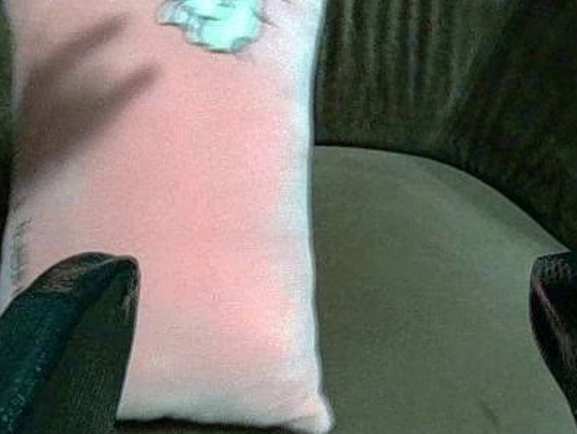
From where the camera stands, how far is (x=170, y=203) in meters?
0.45

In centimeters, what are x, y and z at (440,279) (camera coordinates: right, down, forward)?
(15.8, 6.5, 62.0)

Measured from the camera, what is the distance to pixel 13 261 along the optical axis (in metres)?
0.47

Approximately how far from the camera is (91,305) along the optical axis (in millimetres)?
79

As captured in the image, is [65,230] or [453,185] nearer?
[65,230]

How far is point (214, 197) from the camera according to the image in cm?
45.8

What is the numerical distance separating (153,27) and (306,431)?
0.35 meters

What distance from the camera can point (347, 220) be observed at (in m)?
0.68

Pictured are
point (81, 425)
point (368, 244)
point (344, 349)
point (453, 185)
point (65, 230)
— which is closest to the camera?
point (81, 425)

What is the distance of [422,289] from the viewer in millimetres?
605

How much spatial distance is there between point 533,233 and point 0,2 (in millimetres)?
624

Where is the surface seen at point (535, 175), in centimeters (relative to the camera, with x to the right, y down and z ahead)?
(30.7, -5.2, 73.7)

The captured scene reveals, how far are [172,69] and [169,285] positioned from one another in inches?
6.56

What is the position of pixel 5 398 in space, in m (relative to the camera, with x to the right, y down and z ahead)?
(-0.029, 0.019, 0.061)

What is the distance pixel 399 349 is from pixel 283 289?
150 mm

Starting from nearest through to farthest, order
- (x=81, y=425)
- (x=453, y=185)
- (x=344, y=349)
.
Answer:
1. (x=81, y=425)
2. (x=344, y=349)
3. (x=453, y=185)

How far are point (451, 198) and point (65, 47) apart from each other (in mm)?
483

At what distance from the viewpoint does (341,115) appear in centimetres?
77.3

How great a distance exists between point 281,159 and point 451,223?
0.30 meters

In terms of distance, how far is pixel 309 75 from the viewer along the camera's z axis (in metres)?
0.51

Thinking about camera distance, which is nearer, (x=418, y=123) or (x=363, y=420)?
(x=363, y=420)

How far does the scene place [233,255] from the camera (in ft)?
1.49

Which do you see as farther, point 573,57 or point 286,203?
point 573,57
